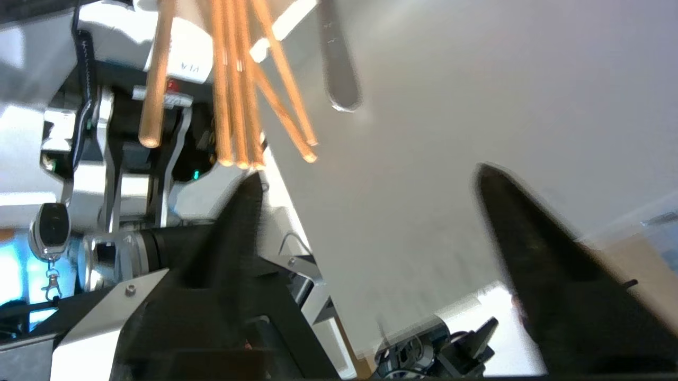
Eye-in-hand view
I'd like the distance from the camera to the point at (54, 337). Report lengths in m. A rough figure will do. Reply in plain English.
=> The camera is separated from the point at (54, 337) by 0.31 m.
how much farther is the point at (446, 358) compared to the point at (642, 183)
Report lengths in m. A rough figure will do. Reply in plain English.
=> The distance from the camera to the point at (446, 358) exceeds that to the point at (642, 183) by 0.41 m.
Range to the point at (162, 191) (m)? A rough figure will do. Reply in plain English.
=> The estimated depth of the point at (162, 191) from the camera is 0.79 m.
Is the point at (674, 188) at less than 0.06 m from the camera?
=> no
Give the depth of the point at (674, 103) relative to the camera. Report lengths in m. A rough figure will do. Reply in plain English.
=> Looking through the camera, the point at (674, 103) is about 0.12 m away.
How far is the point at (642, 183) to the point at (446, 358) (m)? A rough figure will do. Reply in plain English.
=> The real-world distance between the point at (642, 183) and the point at (446, 358) is approximately 0.49 m.
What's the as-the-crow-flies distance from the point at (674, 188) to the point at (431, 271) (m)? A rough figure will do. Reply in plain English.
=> Taking depth into account, the point at (674, 188) and the point at (431, 271) are 0.10 m apart.
